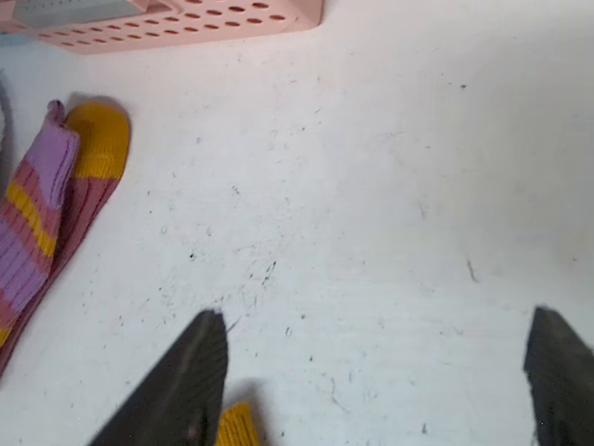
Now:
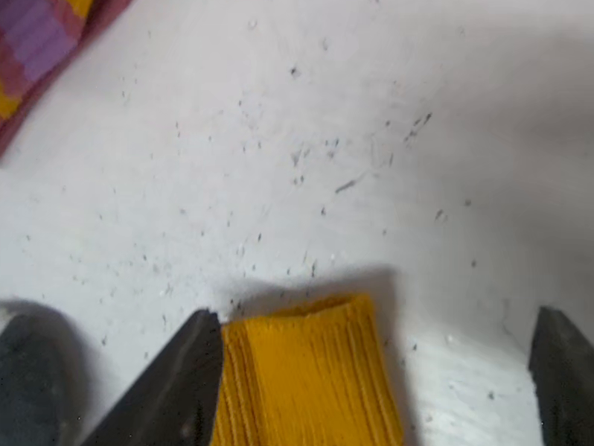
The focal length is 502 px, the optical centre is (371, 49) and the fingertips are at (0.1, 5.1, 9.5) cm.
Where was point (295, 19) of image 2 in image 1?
[190, 219]
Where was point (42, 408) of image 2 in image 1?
out of view
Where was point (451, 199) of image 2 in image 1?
[293, 317]
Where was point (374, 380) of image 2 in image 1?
out of view
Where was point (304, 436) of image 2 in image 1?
out of view
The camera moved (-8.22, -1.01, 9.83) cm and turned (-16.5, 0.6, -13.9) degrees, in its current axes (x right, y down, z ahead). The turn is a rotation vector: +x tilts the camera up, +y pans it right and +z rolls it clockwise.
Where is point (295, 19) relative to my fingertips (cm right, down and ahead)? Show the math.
In image 1: (190, 219)
Lens distortion: small
Corrected for the turn = (190, 219) rotated by (16.5, -0.6, 13.9) degrees = (174, 24)
Shift in x = 174 − 295 = -121 px
Pixels from centre = 174 − 371 = -197 px
Depth = (focal length × move right − pixels from centre × move ahead) ÷ shift = (502 × (-8.22) − (-197) × 9.83) ÷ (-121) = (-4126.44 − (-1936.51)) ÷ (-121) = -2189.93 ÷ (-121) = 18.1 cm
Right of the camera = (x − centre x) × depth ÷ focal length = (295 − 371) × 18.1 ÷ 502 = -2.7 cm
Down from the camera = (y − centre y) × depth ÷ focal length = (19 − 49) × 18.1 ÷ 502 = -1.1 cm
Offset = (right, down, depth) − fingertips = (-2.7, -1.1, 18.1) − (0.1, 5.1, 9.5) = (-2.8, -6.2, 8.6) cm
Would the fingertips close on that exact spot? no
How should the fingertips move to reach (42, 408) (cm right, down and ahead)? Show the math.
In image 1: out of view, so can't triangulate
Depth by eye ≈ 17.0 cm
Right of the camera ≈ -11.2 cm
Down from the camera ≈ 11.4 cm
Offset = (right, down, depth) − fingertips = (-11.2, 11.4, 17.0) − (0.1, 5.1, 9.5) = (-11.3, 6.3, 7.5) cm
Would the fingertips close on that exact spot? no
